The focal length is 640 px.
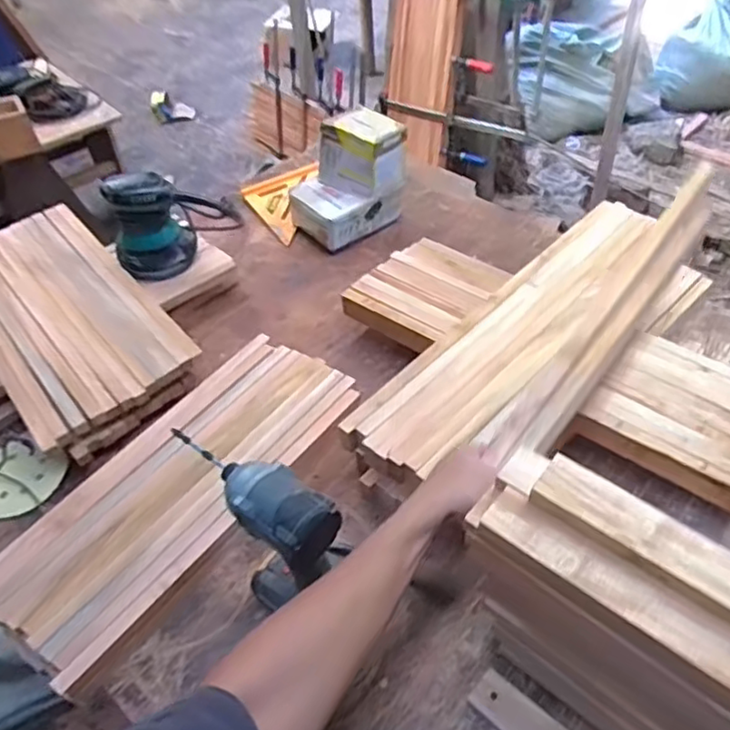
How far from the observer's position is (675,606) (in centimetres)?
43.0

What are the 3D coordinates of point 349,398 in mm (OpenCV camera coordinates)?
(-20, 46, 874)

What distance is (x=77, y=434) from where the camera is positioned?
86.2 centimetres

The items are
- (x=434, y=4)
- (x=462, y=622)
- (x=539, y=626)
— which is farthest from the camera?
(x=434, y=4)

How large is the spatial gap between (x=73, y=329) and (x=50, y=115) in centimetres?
190.6

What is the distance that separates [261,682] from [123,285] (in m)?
0.785

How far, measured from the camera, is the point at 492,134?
101.41 inches

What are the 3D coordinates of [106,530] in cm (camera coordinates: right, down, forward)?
(-29.9, 19.4, 76.7)

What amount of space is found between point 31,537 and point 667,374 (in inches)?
31.83

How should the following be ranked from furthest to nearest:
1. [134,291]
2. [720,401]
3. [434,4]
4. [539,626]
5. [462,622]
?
[434,4]
[134,291]
[720,401]
[462,622]
[539,626]

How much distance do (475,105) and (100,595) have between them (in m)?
2.286

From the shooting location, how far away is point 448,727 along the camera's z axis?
630mm

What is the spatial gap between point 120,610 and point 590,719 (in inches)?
19.67

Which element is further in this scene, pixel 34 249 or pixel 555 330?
pixel 34 249

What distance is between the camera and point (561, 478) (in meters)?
0.482

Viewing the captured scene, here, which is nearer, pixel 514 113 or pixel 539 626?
pixel 539 626

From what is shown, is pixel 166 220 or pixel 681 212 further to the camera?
pixel 166 220

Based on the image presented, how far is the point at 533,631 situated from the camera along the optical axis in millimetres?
586

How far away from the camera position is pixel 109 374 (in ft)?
2.981

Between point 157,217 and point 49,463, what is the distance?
411 millimetres

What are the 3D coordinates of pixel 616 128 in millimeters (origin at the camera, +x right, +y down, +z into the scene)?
(839, -787, 2112)

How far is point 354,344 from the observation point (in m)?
1.024

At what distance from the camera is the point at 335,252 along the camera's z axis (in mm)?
1206
